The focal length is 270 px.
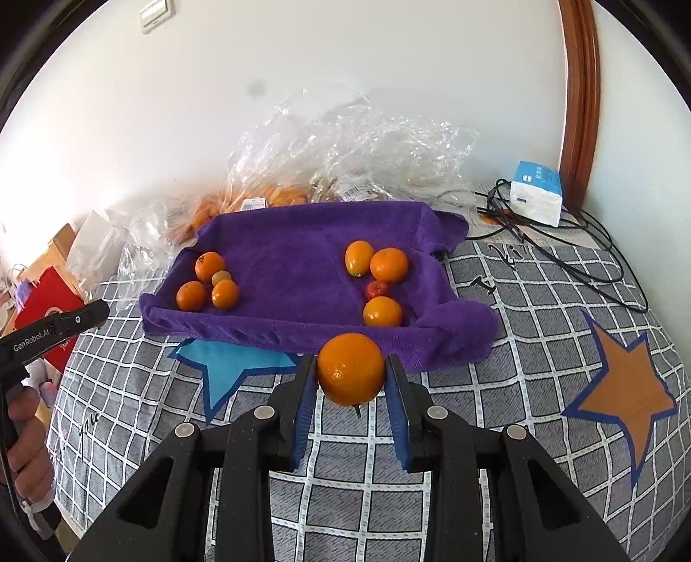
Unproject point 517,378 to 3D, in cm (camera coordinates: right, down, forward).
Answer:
(13.6, 6.8, 18.0)

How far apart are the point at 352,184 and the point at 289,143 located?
0.14 metres

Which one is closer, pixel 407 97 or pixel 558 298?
pixel 558 298

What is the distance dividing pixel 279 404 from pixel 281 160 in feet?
1.44

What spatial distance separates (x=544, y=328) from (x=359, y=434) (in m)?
0.20

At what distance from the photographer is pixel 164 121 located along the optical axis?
0.37m

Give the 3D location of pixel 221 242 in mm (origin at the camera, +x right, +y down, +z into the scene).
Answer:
(-202, -82, 378)

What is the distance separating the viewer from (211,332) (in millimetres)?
250

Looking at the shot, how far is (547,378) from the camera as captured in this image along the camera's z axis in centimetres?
17.4

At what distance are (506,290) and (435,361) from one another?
0.397 feet

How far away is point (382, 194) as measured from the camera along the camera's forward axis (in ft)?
1.19

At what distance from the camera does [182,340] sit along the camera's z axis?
0.869 feet

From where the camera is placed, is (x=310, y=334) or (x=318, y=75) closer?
(x=310, y=334)

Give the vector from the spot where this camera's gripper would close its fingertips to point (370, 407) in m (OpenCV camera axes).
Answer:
(0.015, 0.051, 0.065)

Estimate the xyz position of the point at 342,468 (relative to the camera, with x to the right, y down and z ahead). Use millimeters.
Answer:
(-6, 126, 164)

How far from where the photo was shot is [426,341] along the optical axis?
0.643 ft

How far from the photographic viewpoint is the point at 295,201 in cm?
40.6

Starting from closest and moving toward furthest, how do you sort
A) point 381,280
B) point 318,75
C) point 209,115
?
point 381,280
point 318,75
point 209,115

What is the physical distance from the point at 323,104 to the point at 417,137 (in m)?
0.18

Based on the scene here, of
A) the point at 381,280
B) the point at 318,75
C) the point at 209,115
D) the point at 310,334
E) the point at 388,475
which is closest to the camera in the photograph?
the point at 388,475

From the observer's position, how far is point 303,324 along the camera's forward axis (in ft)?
0.71

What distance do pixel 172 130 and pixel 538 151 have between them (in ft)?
2.51

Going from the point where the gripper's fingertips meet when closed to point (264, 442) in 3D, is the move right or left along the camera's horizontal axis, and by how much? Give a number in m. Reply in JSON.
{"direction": "left", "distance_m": 0.026}

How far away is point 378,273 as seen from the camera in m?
0.27

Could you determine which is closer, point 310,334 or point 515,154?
point 310,334

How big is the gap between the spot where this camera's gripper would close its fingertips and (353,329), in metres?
0.08

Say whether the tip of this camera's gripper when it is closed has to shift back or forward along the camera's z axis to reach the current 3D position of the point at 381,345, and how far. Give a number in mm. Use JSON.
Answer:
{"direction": "forward", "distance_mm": 79}
